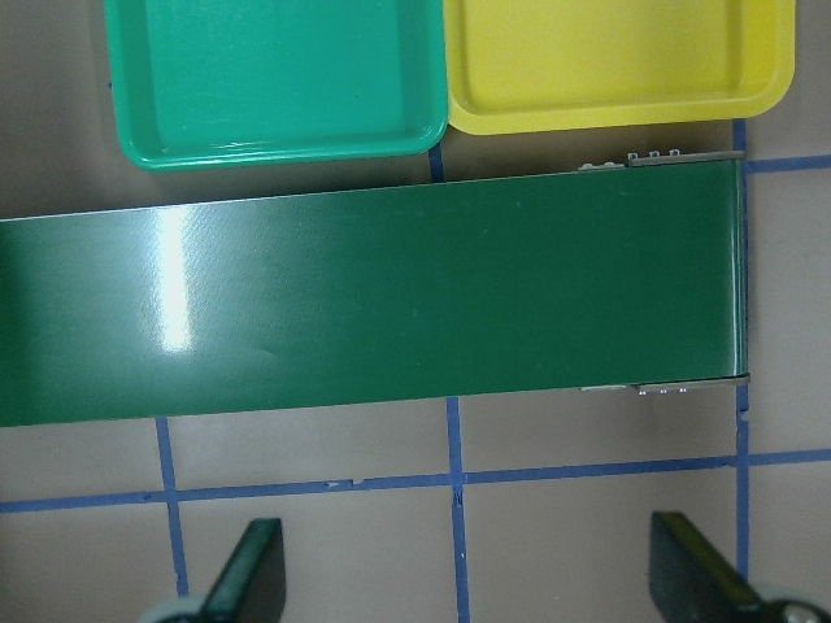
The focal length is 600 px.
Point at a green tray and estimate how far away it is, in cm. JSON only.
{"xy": [223, 83], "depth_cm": 47.0}
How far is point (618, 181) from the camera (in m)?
0.41
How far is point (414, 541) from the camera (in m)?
0.52
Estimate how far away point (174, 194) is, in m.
0.48
